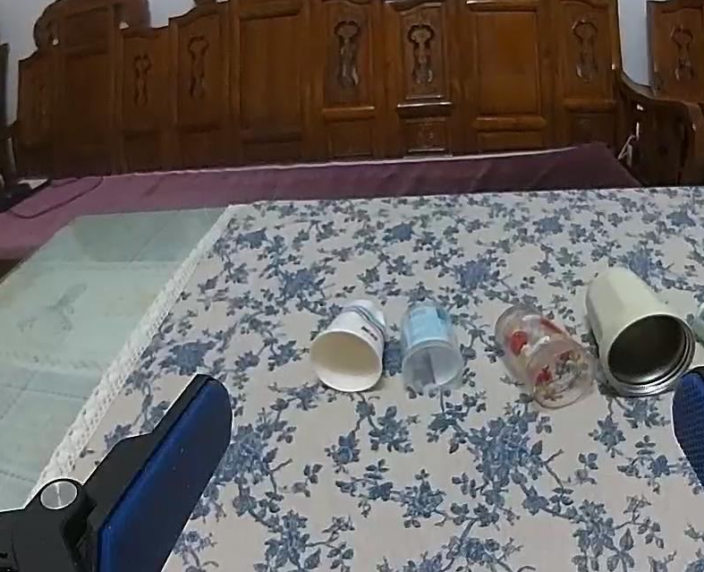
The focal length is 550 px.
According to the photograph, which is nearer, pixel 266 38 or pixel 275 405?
pixel 275 405

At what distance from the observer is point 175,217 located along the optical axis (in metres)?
1.004

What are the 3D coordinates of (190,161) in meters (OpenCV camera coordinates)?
(-0.532, -0.383, 1.693)

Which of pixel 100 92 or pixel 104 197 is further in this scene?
pixel 100 92

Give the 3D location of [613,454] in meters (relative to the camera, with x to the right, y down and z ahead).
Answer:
(0.214, 0.150, 0.416)

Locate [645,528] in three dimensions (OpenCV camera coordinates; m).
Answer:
(0.209, 0.191, 0.343)

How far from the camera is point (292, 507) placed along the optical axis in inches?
16.56

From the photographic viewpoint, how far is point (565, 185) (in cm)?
123.4

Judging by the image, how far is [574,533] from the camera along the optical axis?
358 mm

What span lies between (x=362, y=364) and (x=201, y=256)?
41.2cm

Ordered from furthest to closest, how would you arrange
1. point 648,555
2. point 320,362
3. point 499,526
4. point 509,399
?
point 320,362
point 509,399
point 499,526
point 648,555

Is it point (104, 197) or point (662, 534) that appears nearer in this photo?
point (662, 534)

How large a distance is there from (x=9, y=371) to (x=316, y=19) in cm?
130.5

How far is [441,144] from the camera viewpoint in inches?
60.61

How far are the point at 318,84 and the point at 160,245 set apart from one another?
869mm

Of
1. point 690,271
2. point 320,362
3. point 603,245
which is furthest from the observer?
point 603,245

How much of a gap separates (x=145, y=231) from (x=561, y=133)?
1158 millimetres

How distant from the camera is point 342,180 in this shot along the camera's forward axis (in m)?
1.418

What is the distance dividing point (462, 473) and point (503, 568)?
98 millimetres

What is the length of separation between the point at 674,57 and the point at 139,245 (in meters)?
1.532

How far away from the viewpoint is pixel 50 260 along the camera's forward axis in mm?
904

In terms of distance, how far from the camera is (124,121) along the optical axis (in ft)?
5.583

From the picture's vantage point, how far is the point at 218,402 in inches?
4.67
